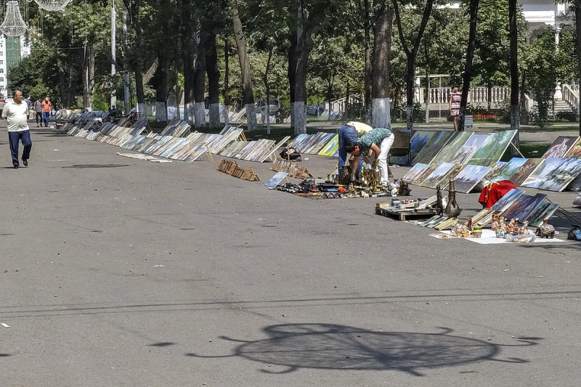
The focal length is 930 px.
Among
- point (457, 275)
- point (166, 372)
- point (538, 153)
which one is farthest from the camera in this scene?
point (538, 153)

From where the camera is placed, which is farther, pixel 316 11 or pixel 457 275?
pixel 316 11

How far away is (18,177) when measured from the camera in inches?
874

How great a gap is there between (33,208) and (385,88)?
1501 cm

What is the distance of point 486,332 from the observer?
7273 millimetres

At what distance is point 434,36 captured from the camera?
179ft

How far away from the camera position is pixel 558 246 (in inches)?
462

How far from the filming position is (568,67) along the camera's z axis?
53312 millimetres

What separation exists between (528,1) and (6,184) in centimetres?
5501

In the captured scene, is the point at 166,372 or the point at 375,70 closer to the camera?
the point at 166,372

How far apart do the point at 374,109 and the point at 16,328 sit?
22.0 metres

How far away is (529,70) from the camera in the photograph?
54250mm

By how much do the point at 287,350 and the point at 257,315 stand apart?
1196 mm

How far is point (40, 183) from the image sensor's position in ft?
67.9

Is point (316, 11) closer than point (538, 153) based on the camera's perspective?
No

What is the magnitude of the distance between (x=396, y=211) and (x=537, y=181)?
5648 millimetres

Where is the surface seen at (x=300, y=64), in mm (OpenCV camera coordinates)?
(382, -5010, 36281)

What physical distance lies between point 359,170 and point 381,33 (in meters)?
10.8

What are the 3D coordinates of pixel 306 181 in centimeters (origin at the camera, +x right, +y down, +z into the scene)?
(32, -23, 1847)

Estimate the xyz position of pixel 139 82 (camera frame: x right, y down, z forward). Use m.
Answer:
(-9.05, -6.67, 55.88)

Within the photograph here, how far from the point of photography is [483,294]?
346 inches

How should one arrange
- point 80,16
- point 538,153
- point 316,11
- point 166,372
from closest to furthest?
point 166,372
point 538,153
point 316,11
point 80,16

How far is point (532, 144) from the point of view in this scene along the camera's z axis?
28.1 meters
